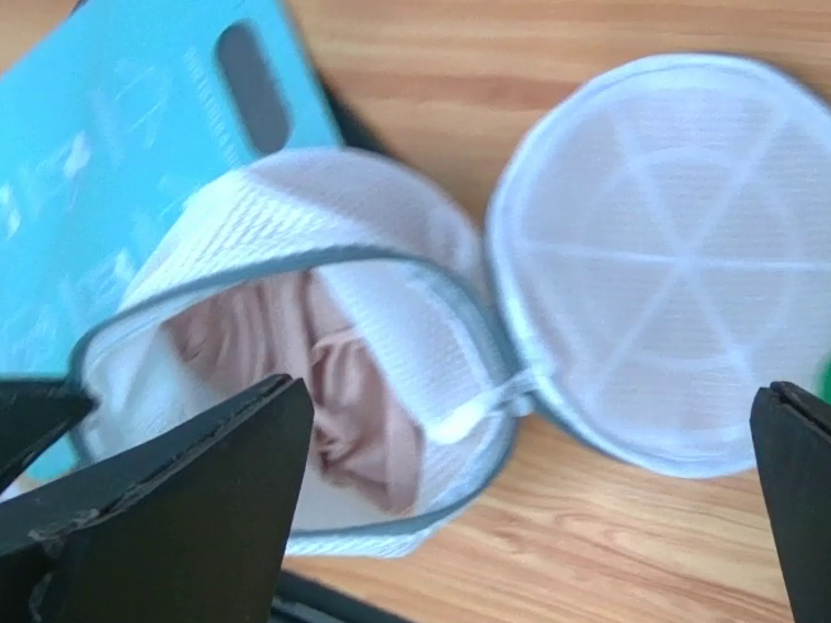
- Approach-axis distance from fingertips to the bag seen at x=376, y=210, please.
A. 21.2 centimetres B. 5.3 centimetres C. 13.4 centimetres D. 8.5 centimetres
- C
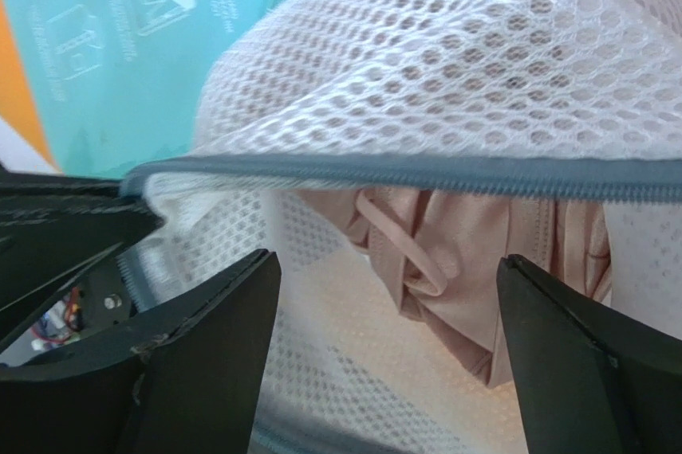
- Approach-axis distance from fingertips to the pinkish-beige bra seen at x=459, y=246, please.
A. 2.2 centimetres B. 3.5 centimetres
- B
